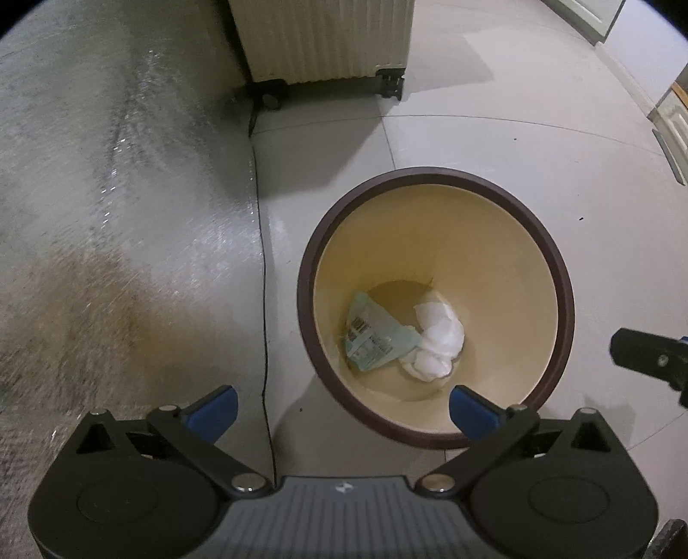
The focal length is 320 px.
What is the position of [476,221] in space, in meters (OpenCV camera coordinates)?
(0.142, -0.099, 0.313)

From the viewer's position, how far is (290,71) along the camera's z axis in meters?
0.529

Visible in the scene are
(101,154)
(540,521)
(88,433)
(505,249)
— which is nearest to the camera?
(540,521)

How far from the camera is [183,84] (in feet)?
0.821

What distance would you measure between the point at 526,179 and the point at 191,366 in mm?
681

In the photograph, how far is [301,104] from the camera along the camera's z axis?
2.000ft

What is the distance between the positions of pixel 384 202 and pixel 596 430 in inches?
10.23

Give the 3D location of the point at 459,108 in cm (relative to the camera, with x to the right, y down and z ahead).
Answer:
(27.2, -48.2, 60.2)

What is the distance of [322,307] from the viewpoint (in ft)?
0.910

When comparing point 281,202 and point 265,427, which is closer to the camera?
point 265,427

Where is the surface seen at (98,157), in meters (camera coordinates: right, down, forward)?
(-0.153, -0.098, 0.139)

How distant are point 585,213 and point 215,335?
0.745m

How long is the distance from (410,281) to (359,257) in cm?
17.2

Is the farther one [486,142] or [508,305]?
[486,142]

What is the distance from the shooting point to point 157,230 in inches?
8.47

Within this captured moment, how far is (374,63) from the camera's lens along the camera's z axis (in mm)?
530

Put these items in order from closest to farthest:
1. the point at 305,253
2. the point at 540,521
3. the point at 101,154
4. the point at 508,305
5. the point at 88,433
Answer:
the point at 540,521 → the point at 88,433 → the point at 101,154 → the point at 305,253 → the point at 508,305

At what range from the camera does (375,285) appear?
0.488 meters

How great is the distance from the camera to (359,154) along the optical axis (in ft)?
1.874

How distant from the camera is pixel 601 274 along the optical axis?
0.502 metres

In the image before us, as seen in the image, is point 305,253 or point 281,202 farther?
point 281,202

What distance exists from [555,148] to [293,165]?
624mm

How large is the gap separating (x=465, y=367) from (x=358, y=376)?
16.1 centimetres
